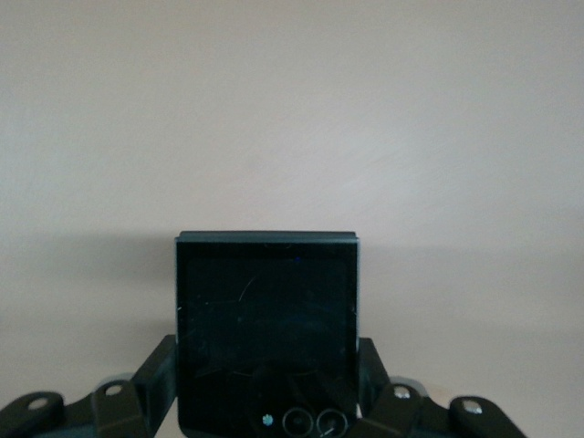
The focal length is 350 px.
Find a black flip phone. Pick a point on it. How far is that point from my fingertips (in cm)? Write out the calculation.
Where the fingertips would meet: at (271, 349), depth ≈ 16.4 cm
Black flip phone: at (268, 337), depth ≈ 13.7 cm
Ahead = object depth − fingertip depth = 13.7 − 16.4 = -2.7 cm
Right of the fingertips ≈ 0.1 cm
Down from the fingertips ≈ -1.4 cm
Total distance = √(ahead² + right² + down²) = √((-2.7)² + 0.1² + (-1.4)²) = 3.0 cm
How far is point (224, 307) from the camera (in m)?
0.138
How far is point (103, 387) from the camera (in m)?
0.110
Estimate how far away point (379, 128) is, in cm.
23.4
